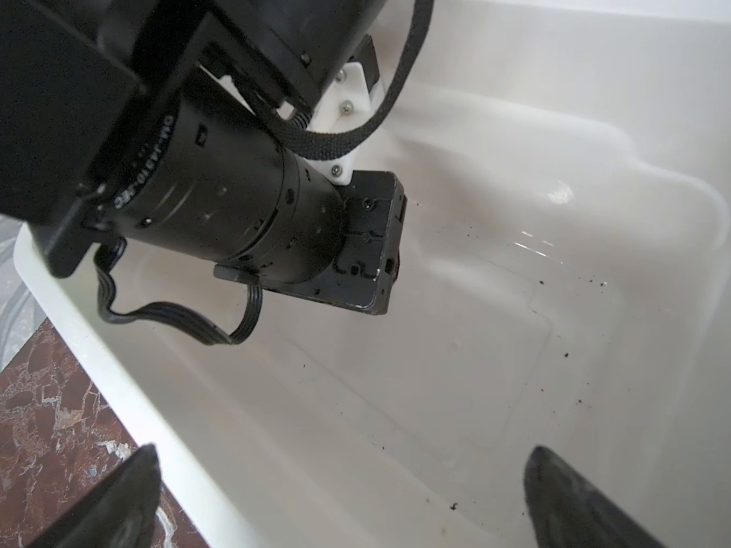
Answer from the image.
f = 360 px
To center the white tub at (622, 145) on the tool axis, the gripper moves 6 in right and 2 in up.
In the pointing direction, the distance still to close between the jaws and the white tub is 5 in.
